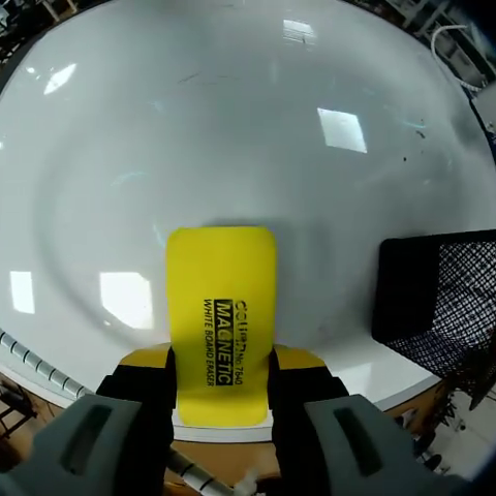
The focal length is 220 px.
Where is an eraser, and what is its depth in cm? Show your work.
Location: (222, 295)
Opposite edges: (169, 327), (274, 327)
Apparent size = 274 - 169 = 105 px
True size: about 4.5 cm
Distance = focal length * true size / apparent size = 220 * 4.5 / 105 = 9.4 cm
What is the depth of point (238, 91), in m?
0.123
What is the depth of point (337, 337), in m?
0.119
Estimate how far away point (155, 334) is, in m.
0.122
